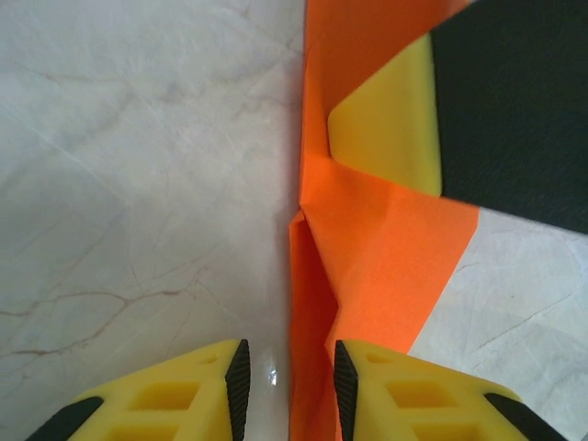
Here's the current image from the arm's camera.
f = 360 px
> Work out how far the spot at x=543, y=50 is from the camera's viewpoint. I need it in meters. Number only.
0.063
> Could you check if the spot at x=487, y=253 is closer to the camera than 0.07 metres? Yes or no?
no
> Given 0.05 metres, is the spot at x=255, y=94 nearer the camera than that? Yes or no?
no
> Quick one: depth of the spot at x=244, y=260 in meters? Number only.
0.098
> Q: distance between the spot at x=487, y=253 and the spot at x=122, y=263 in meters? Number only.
0.152
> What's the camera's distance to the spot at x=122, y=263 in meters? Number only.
0.082
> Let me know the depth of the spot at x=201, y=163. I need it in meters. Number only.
0.092
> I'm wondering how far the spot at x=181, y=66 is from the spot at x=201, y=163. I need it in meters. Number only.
0.024
